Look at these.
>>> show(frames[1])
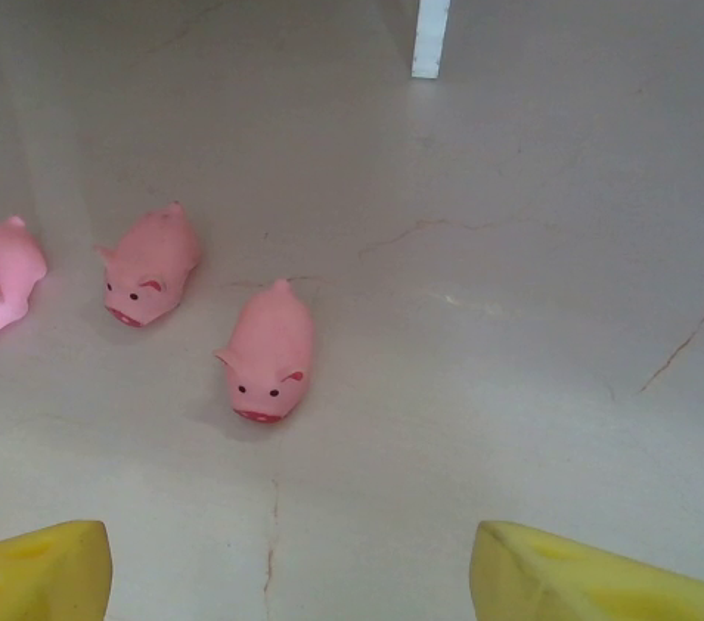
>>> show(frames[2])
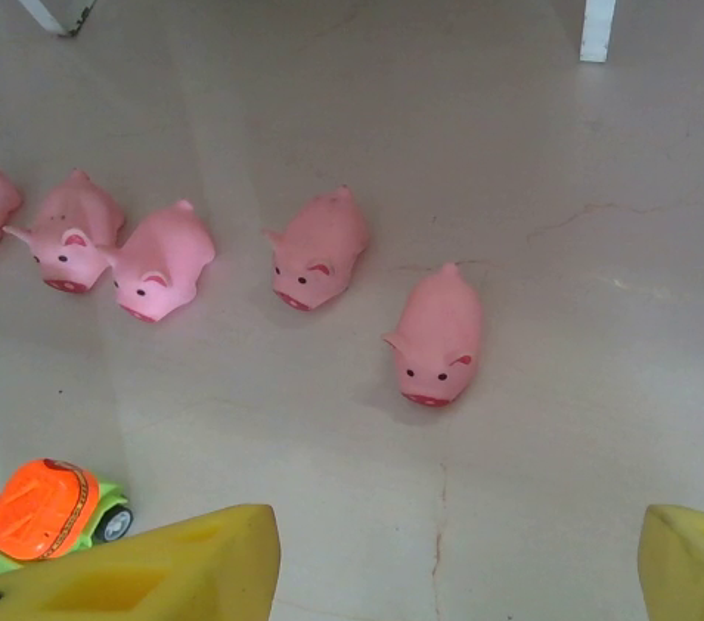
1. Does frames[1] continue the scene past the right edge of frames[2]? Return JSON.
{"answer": "yes"}
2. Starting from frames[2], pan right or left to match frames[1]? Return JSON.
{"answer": "right"}
